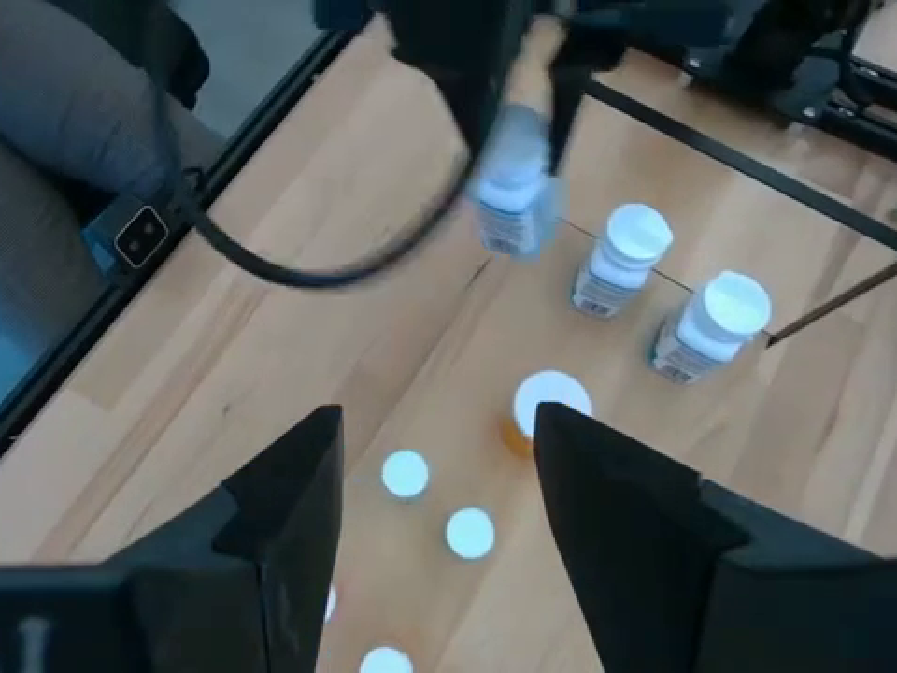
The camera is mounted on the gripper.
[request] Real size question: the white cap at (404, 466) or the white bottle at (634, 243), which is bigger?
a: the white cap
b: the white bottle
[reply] b
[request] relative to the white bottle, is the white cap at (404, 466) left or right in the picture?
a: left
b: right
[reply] a
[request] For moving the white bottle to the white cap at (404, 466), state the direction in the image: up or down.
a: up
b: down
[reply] b
